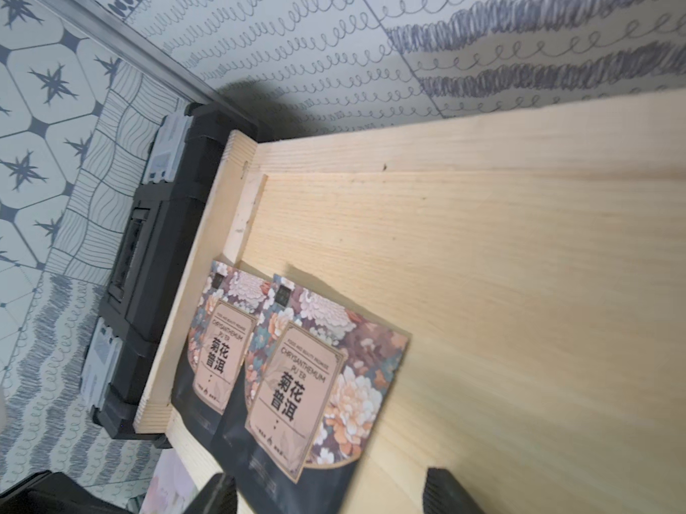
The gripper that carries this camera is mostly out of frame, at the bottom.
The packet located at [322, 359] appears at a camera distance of 13.6 centimeters.
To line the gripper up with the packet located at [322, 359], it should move 0.2 centimeters to the left and 0.6 centimeters up.
